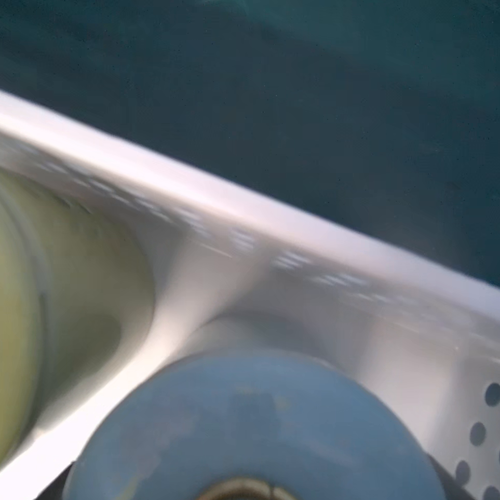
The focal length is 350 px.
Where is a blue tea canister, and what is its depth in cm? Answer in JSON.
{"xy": [255, 492], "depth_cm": 6.4}
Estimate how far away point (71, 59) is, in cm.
14.9
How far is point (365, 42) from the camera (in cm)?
14.7
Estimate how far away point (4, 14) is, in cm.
14.9
